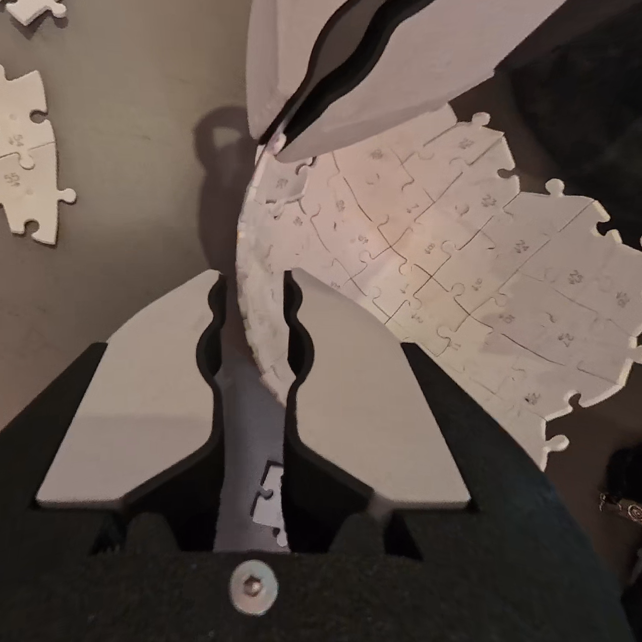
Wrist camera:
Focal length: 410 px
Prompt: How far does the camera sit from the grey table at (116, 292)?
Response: 6.4 inches

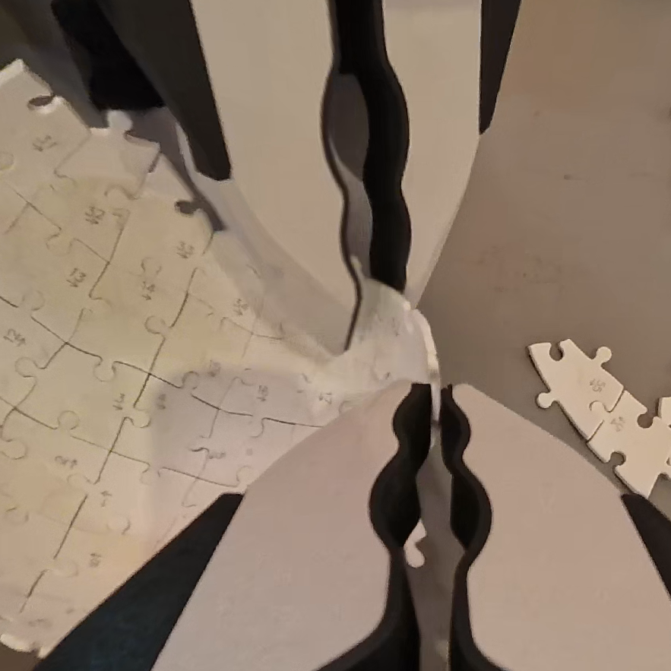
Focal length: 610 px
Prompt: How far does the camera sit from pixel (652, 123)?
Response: 10.6 inches

